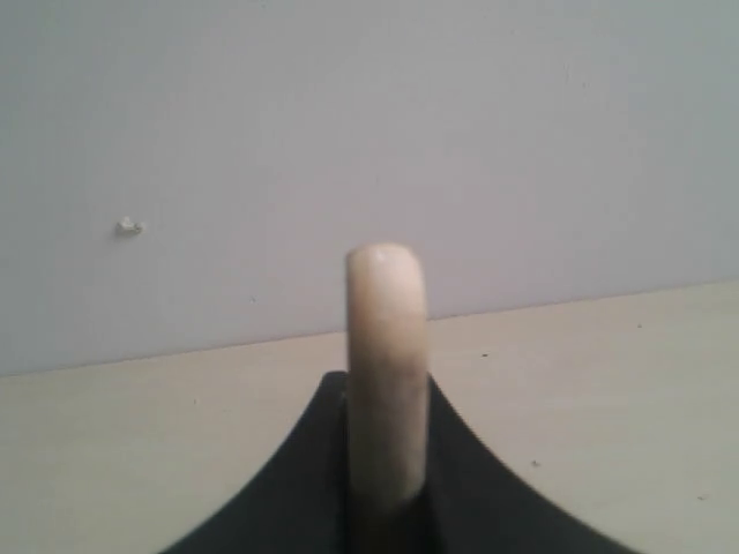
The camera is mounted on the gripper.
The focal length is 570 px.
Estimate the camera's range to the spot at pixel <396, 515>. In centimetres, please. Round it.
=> 8 cm
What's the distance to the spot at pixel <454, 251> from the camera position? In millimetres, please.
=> 463 mm
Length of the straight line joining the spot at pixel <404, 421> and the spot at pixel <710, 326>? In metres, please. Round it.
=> 0.41 m
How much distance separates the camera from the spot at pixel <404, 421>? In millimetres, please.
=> 79 mm
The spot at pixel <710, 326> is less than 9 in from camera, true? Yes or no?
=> no
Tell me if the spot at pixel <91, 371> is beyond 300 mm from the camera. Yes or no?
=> yes
